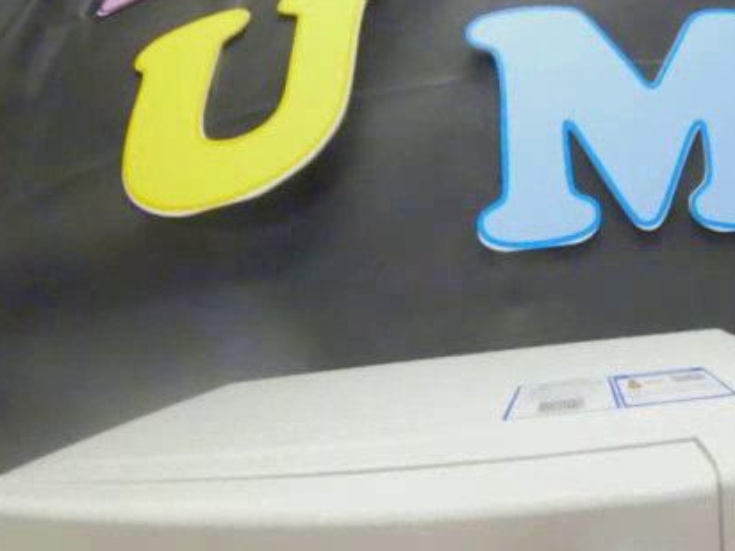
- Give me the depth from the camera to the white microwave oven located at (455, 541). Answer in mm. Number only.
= 132
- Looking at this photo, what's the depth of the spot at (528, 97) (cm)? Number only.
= 54.4
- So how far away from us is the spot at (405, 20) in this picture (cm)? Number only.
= 60.2
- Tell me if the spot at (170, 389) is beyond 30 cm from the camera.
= yes
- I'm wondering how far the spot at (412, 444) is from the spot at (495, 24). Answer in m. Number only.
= 0.548
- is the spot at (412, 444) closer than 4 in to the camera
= no
